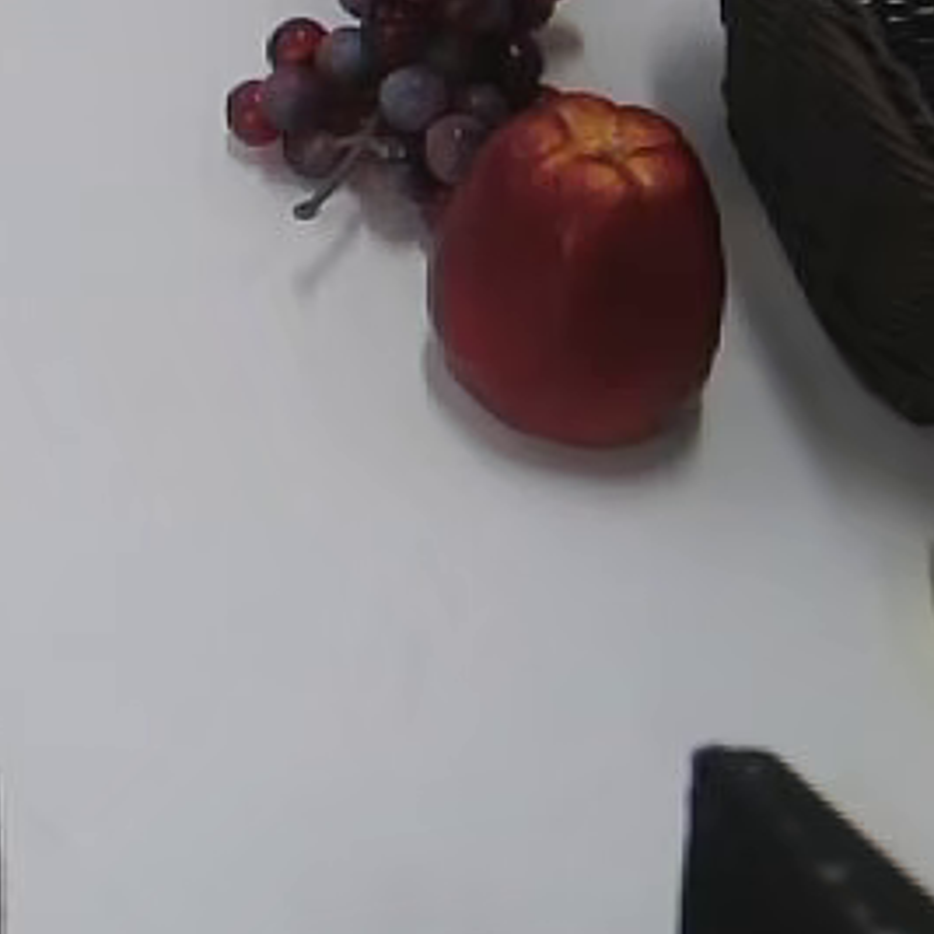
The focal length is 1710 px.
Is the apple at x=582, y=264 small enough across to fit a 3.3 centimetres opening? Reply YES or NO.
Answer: NO
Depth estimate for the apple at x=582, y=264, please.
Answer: 40.2 centimetres from the camera.
